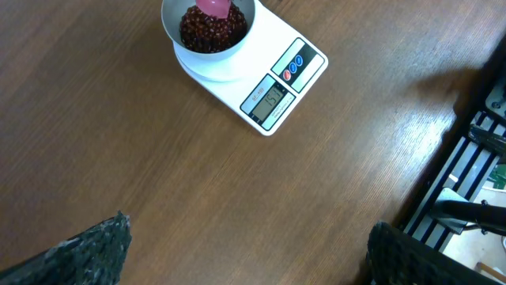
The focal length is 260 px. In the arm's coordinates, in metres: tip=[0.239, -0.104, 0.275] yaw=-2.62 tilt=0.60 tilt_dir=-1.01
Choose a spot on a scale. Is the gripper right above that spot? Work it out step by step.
Scale: at (261, 80)
Spot straight below the gripper: (258, 192)
Error right in the image ~ 0.004 m
Error up in the image ~ 0.164 m
Image right, in the arm's axes = (cos(yaw), sin(yaw)) = (cos(-2.62), sin(-2.62)) = (-0.867, -0.498)
Image up, in the arm's axes = (-sin(yaw), cos(yaw)) = (0.498, -0.867)
Move = error right * image right + error up * image up = 0.004 * (-0.867, -0.498) + 0.164 * (0.498, -0.867) = (0.078, -0.144) m
New position = tip + move = (0.239, -0.104) + (0.078, -0.144) = (0.317, -0.248) m
Distance to move = sqrt(0.078**2 + (-0.144)**2) = 0.164 m
Lined up (within 0.02 m)? 0.164 >= 0.02, so no
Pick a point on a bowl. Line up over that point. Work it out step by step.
Bowl: at (172, 20)
Spot straight below the gripper: (258, 192)
Error right in the image ~ -0.115 m
Error up in the image ~ 0.229 m
Image right, in the arm's axes = (cos(yaw), sin(yaw)) = (cos(-2.62), sin(-2.62)) = (-0.867, -0.498)
Image up, in the arm's axes = (-sin(yaw), cos(yaw)) = (0.498, -0.867)
Move = error right * image right + error up * image up = -0.115 * (-0.867, -0.498) + 0.229 * (0.498, -0.867) = (0.214, -0.141) m
New position = tip + move = (0.239, -0.104) + (0.214, -0.141) = (0.453, -0.245) m
Distance to move = sqrt(0.214**2 + (-0.141)**2) = 0.256 m
Lined up to begin with (within 0.02 m)? 0.256 >= 0.02, so no
